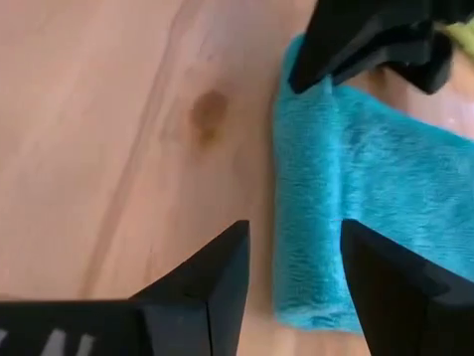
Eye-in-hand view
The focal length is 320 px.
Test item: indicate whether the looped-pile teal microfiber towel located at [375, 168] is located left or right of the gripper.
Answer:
right
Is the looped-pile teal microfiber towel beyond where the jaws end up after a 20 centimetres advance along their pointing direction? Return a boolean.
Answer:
false
